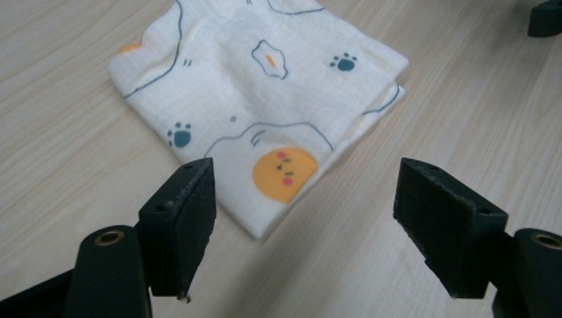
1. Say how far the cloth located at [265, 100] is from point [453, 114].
About 12.9 cm, straight-line.
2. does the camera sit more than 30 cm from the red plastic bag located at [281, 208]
There isn't a red plastic bag in this view.
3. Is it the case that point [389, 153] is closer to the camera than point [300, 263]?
No
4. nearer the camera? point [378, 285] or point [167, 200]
Point [167, 200] is closer to the camera.
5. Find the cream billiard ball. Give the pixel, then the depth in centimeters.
This image doesn't seem to have a cream billiard ball in it.
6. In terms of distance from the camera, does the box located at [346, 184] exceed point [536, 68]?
The camera can't see the box from here.
